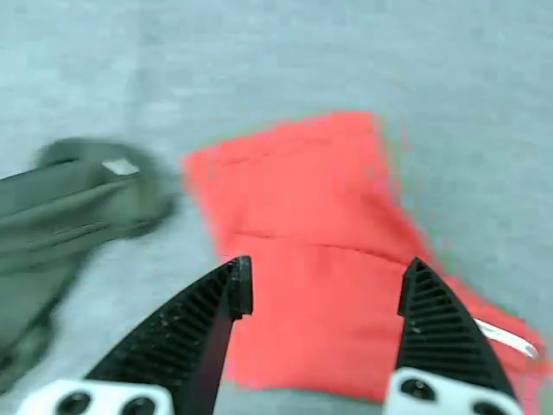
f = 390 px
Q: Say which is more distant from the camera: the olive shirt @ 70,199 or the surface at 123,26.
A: the surface at 123,26
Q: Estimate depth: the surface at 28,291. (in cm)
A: 26.8 centimeters
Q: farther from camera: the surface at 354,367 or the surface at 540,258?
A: the surface at 540,258
